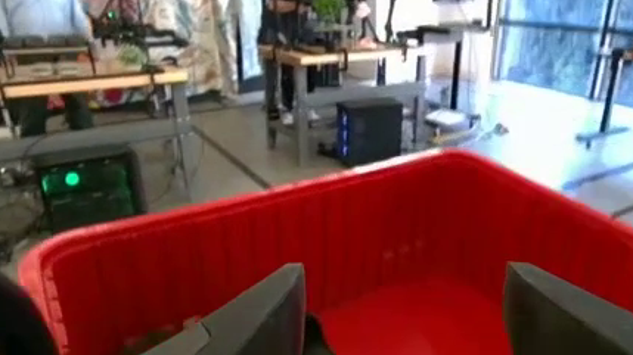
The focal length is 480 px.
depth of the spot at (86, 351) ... 47.2 cm
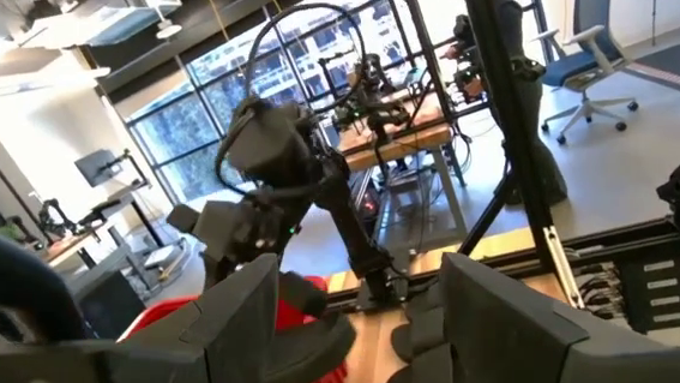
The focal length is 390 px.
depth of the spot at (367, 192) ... 301.8 cm
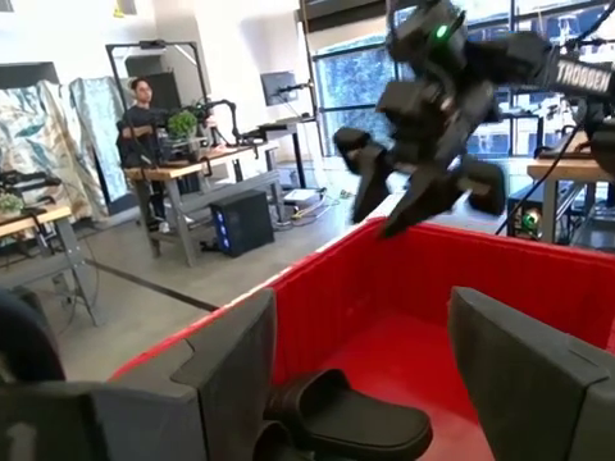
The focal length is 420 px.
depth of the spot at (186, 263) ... 374.6 cm
